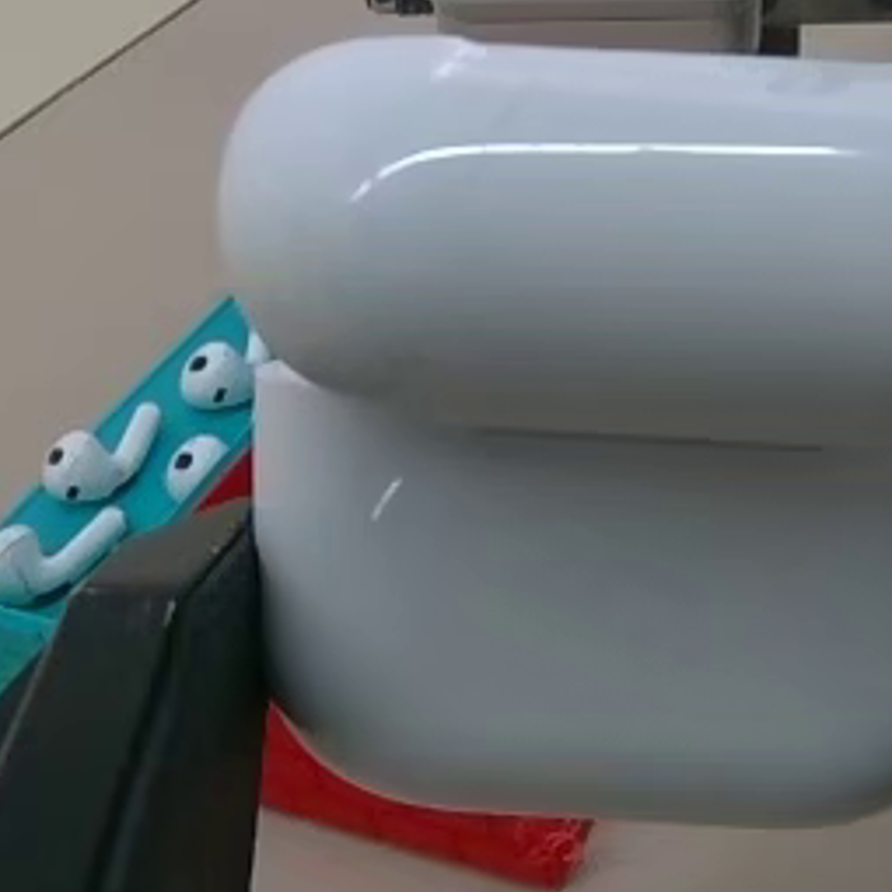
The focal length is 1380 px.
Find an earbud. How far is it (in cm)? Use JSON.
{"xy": [85, 470], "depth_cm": 27.8}
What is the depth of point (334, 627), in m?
0.091
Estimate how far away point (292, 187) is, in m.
0.074
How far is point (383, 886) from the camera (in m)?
0.196
